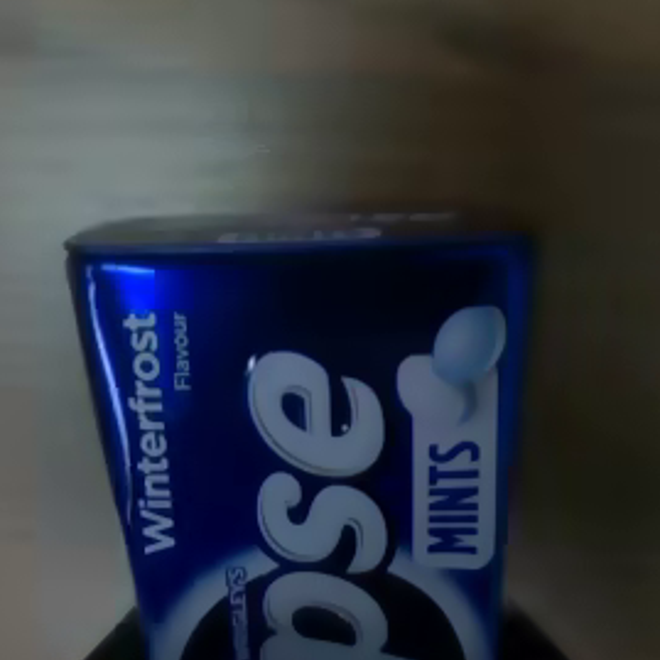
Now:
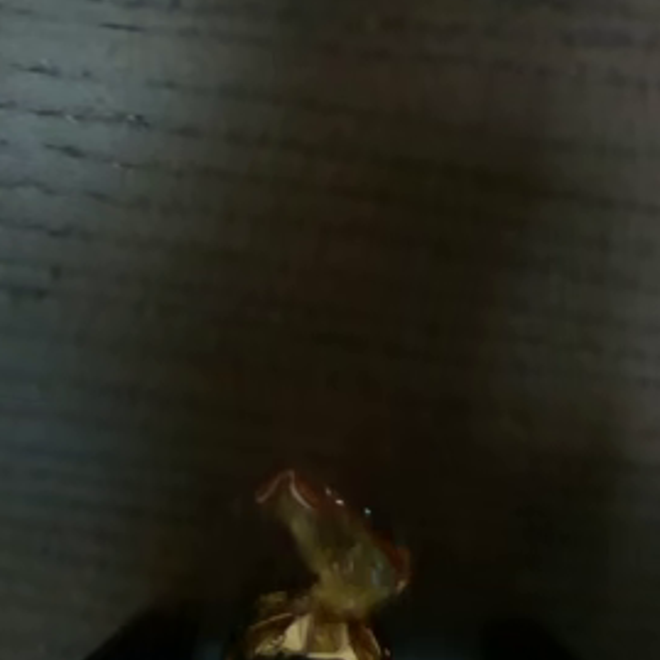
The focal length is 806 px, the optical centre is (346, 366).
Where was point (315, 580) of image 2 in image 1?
moved
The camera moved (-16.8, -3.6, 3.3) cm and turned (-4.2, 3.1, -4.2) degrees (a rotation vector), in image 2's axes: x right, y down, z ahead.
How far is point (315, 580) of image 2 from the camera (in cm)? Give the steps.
In image 1: it moved, so can't triangulate
Depth by eye ≈ 8.8 cm
